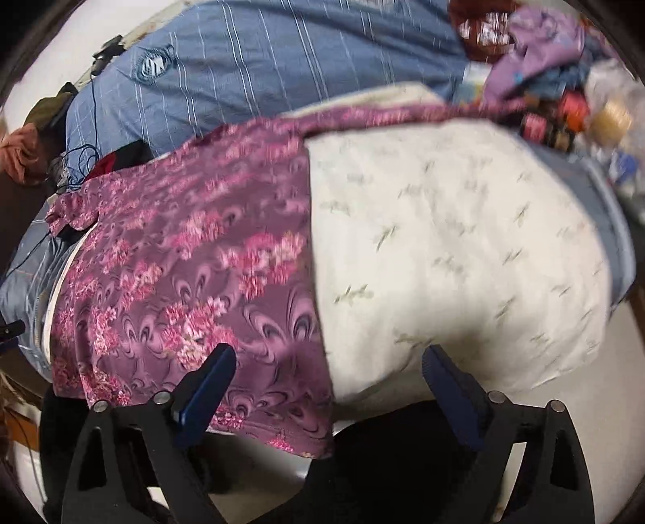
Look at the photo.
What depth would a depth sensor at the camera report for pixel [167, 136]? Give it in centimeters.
It's 43.1 centimetres away.
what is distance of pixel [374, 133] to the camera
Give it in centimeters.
Its depth is about 26.8 centimetres.
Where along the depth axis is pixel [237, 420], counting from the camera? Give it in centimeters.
About 16.7 centimetres.
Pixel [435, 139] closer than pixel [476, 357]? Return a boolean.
false
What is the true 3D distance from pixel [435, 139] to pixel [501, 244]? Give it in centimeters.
Approximately 16.2 centimetres.
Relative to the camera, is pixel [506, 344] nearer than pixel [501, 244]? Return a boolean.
true
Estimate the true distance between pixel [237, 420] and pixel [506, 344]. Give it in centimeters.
Close to 21.1 centimetres.
